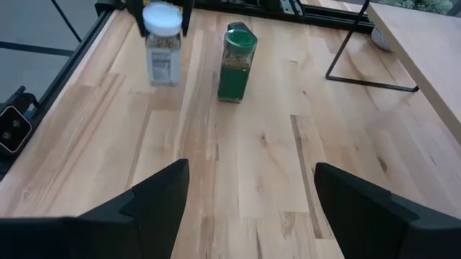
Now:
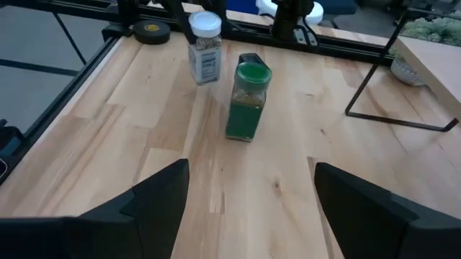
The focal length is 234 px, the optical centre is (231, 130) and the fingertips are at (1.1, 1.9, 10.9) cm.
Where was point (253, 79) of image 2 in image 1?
[240, 44]
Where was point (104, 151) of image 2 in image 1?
[112, 114]
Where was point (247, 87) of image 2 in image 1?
[235, 51]
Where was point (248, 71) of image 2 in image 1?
[236, 37]
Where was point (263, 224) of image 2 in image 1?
[252, 168]
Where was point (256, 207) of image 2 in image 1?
[245, 155]
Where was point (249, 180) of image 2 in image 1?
[239, 135]
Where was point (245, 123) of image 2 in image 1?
[235, 85]
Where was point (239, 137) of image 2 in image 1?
[230, 99]
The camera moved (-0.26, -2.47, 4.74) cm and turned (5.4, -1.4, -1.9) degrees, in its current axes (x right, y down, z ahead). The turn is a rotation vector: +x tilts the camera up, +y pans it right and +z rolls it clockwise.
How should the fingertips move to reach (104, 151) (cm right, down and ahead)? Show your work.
Match in image 1: (112, 114)
Lens distortion: small
With the camera's turn undone = (112, 114) rotated by (-5.4, 1.4, 1.9) degrees = (120, 132)
Disparity in y = 132 - 151 = -19 px
Pixels from centre = 132 - 130 = 2 px
Depth = (focal length * move down - pixels from centre * move ahead) / disparity = (234 * (-2.47) - 2 * 4.74) / (-19) = (-577.98 - 9.48) / (-19) = -587.46 / (-19) = 30.9 cm
Right of the camera = (x - centre x) * depth / focal length = (104 - 231) * 30.9 / 234 = -16.8 cm
Down from the camera = (y - centre y) * depth / focal length = (151 - 130) * 30.9 / 234 = 2.8 cm
Offset = (right, down, depth) - fingertips = (-16.8, 2.8, 30.9) - (1.1, 1.9, 10.9) = (-17.9, 0.9, 20.0) cm
If I closed now, would that point be between the fingertips? no
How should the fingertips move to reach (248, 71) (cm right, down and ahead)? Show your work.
Match in image 1: (236, 37)
Lens distortion: small
With the camera's turn undone = (236, 37) rotated by (-5.4, 1.4, 1.9) degrees = (244, 62)
Disparity in y = 62 - 71 = -9 px, too small to triangulate
Estimated depth: about 28.0 cm
Right of the camera = (x - centre x) * depth / focal length = (248 - 231) * 28.0 / 234 = 2.0 cm
Down from the camera = (y - centre y) * depth / focal length = (71 - 130) * 28.0 / 234 = -7.1 cm
Offset = (right, down, depth) - fingertips = (2.0, -7.1, 28.0) - (1.1, 1.9, 10.9) = (0.9, -9.0, 17.1) cm
If I closed now, would that point be between the fingertips? no
